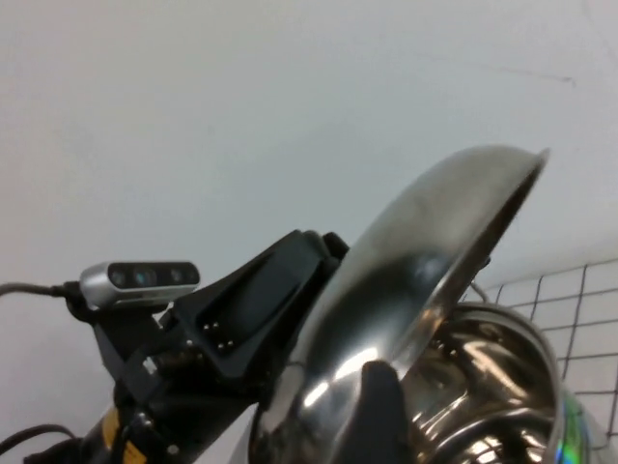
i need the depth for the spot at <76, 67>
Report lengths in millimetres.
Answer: I'd estimate 689 millimetres.
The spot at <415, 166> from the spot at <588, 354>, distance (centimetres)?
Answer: Best guess: 23.9 centimetres.
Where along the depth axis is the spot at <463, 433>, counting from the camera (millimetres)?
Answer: I'd estimate 494 millimetres.
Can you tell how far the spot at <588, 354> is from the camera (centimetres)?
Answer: Maybe 51.9 centimetres.
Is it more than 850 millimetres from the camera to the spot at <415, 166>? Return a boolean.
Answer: False
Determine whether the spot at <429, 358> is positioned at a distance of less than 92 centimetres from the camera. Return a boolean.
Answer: True
